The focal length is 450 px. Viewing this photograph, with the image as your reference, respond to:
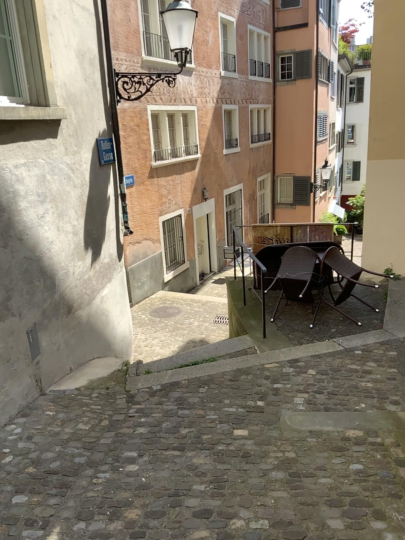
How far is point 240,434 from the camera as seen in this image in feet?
10.5

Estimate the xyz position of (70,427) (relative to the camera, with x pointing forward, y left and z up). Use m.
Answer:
(3.41, 0.99, -1.18)

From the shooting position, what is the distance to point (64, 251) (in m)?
4.41

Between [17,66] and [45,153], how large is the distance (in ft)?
2.50

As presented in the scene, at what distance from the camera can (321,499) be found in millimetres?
2387

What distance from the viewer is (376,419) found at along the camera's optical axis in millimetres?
3286

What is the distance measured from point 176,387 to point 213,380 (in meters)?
0.35

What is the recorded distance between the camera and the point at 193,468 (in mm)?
2783

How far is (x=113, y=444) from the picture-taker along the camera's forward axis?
124 inches

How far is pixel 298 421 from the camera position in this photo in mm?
3356

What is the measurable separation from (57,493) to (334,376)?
2.56 meters

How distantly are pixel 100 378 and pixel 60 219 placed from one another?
1.59 metres

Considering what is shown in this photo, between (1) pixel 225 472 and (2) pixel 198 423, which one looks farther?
(2) pixel 198 423

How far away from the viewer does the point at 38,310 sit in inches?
156

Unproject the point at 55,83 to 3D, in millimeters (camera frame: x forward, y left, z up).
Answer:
(4153, 1345, 1713)

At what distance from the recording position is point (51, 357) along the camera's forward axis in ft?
13.7

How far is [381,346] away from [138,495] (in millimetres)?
3145

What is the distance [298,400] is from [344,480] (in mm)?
1221

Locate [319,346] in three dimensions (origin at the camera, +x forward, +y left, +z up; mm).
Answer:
(4820, -1244, -817)
